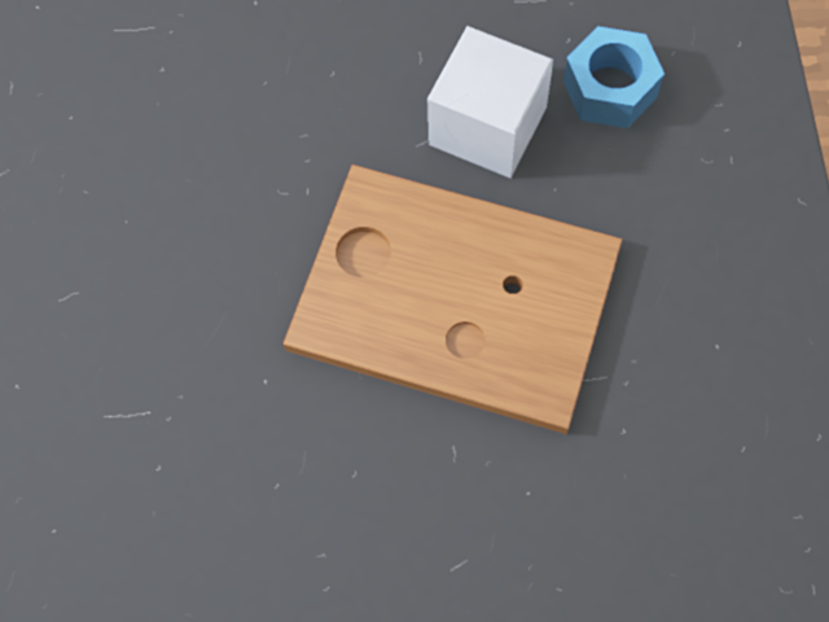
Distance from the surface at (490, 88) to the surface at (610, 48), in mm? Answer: ~73 mm
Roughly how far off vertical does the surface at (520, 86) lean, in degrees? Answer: ~90 degrees
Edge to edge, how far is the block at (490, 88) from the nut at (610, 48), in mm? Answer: ~13 mm
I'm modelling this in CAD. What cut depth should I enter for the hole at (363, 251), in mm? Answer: ~5 mm
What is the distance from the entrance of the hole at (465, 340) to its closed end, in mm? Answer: ~3 mm
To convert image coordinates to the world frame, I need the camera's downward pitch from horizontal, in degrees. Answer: ~68 degrees
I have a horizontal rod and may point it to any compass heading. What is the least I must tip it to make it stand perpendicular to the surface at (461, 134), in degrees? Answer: ~0 degrees
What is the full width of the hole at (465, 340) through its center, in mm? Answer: ~17 mm
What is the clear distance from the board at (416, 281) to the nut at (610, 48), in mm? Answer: ~57 mm
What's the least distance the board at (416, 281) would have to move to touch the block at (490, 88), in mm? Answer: ~18 mm
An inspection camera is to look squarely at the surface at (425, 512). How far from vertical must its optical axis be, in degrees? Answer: ~0 degrees
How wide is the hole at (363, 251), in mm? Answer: ~24 mm
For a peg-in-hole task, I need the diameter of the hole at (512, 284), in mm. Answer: ~9 mm
